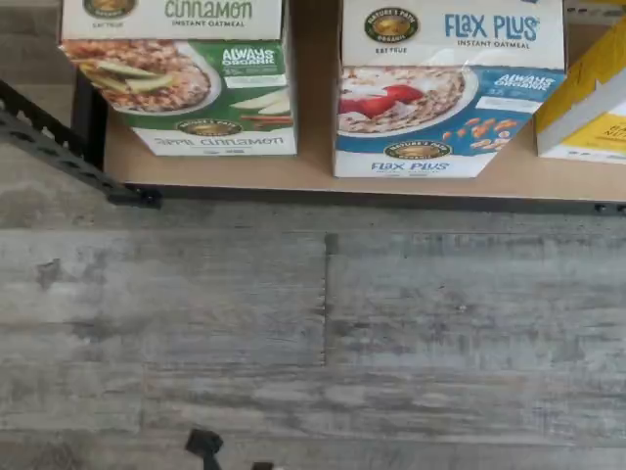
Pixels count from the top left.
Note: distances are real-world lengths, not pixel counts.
dist point x=236, y=43 to point x=11, y=168	0.396 m.
range to point x=576, y=74	0.449 m.
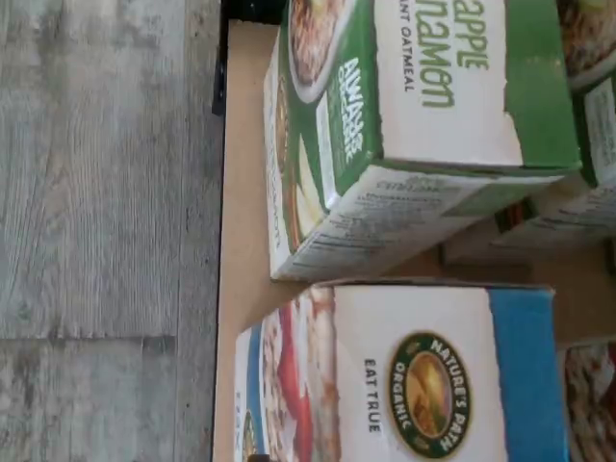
dist point x=318, y=361 to point x=115, y=444	0.293 m.
range to point x=0, y=176	0.413 m.
